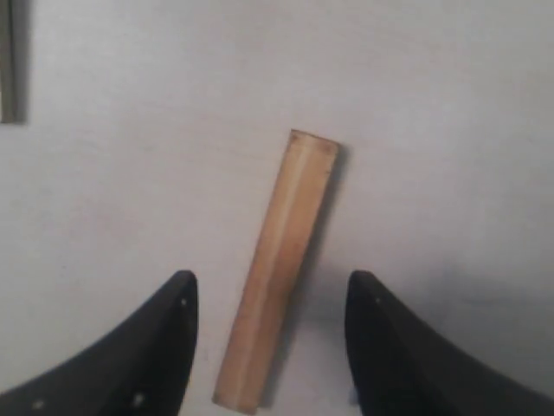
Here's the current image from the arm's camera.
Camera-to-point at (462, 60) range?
144 millimeters
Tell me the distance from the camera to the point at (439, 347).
79 millimeters
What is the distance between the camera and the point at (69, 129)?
159 millimeters
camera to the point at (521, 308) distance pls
153 millimeters
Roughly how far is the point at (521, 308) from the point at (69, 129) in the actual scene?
176 millimeters
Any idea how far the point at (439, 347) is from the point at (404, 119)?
89 millimeters
